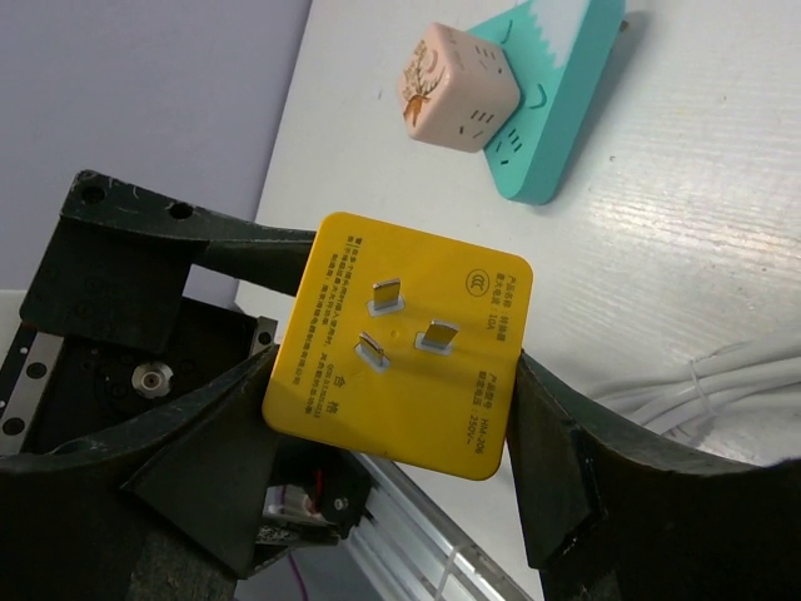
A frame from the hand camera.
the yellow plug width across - 5.8 cm
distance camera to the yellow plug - 12.3 cm
